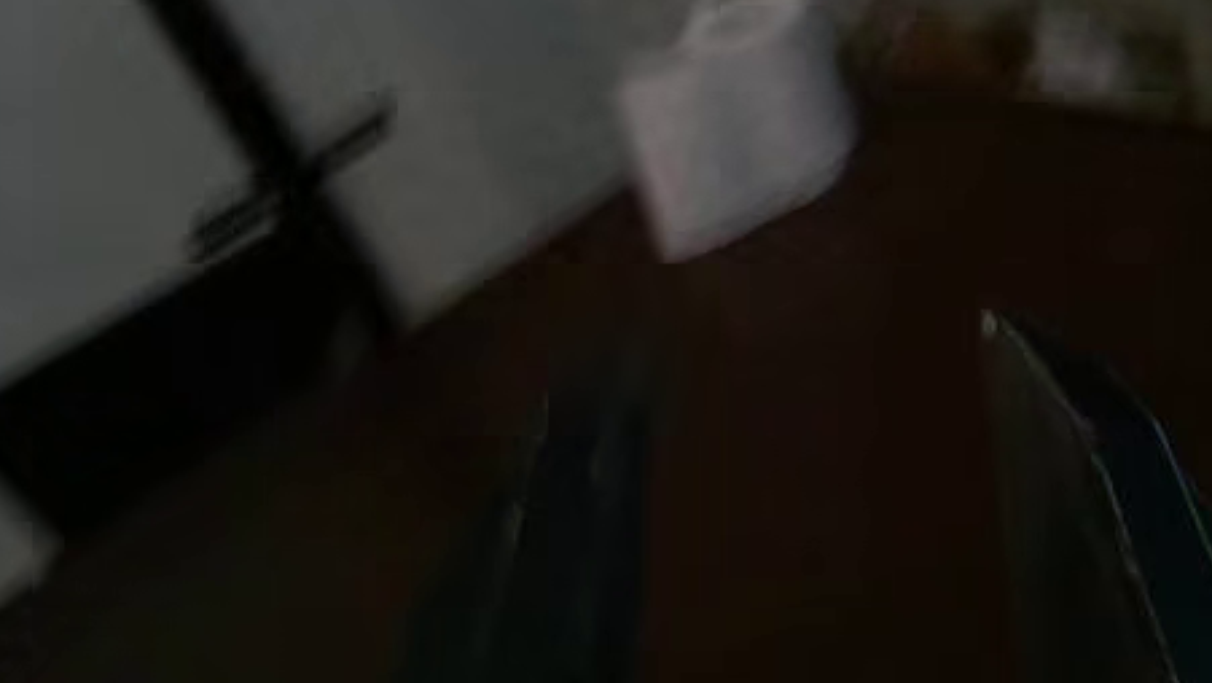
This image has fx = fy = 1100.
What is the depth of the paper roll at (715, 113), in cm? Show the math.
True size ≈ 11.8 cm
Opposite edges: (624, 144), (840, 72)
Apparent size = √((840 − 624)² + (144 − 72)²) = 228 px
Depth = focal length × true size / apparent size = 1100 × 11.8 / 228 = 56.9 cm
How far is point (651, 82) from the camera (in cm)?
55.1
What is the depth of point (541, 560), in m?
0.076
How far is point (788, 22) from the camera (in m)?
0.543
